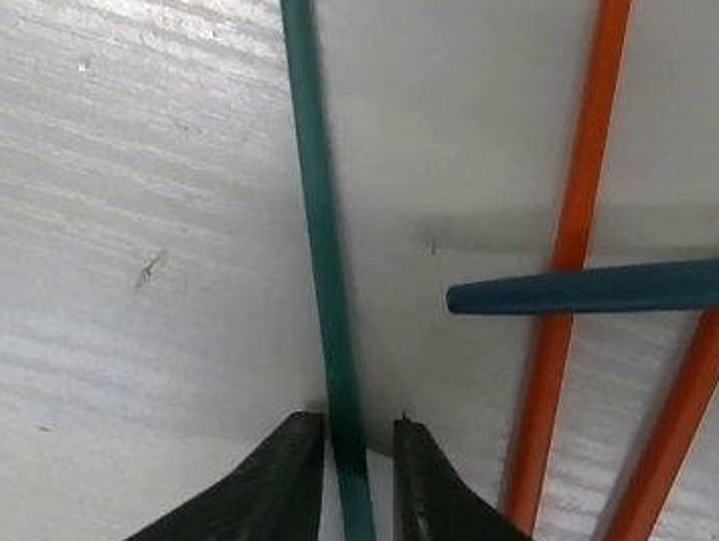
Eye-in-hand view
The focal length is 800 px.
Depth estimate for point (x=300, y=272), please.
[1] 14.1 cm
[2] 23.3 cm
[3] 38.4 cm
[1]
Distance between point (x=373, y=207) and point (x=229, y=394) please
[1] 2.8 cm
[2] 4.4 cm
[2]
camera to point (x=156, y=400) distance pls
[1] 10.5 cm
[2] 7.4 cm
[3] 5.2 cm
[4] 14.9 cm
[4]
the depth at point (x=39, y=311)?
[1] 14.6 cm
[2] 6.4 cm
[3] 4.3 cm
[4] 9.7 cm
[1]
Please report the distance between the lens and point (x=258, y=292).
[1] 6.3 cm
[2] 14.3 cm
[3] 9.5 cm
[2]
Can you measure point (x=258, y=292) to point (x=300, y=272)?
0.9 cm.
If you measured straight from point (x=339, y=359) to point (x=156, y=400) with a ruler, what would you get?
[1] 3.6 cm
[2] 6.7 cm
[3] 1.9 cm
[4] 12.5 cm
[1]
